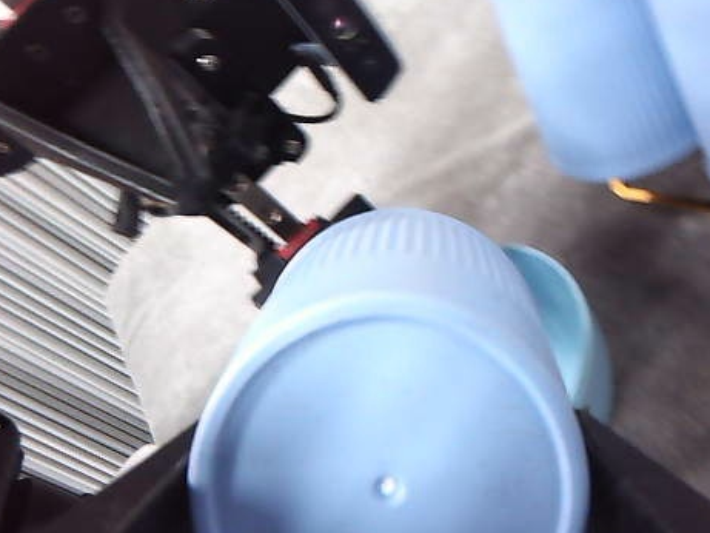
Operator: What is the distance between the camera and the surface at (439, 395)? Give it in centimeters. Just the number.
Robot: 9.2
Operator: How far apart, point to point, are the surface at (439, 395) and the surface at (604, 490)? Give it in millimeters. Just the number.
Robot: 29
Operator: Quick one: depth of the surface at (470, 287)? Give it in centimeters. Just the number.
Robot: 10.1
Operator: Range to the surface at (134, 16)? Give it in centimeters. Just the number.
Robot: 21.0
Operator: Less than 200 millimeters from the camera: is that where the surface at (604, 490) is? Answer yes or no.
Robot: Yes.
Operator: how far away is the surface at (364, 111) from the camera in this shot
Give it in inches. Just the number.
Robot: 23.9
